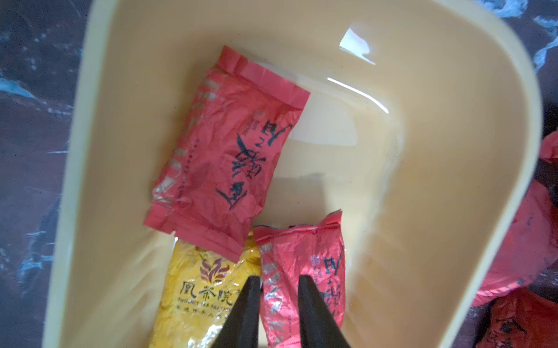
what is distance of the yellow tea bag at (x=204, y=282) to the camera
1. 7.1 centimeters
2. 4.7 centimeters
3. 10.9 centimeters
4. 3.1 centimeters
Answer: 3
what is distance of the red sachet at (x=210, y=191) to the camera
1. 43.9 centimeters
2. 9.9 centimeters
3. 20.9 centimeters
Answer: 2
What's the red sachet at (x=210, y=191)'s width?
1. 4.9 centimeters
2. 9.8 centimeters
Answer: 1
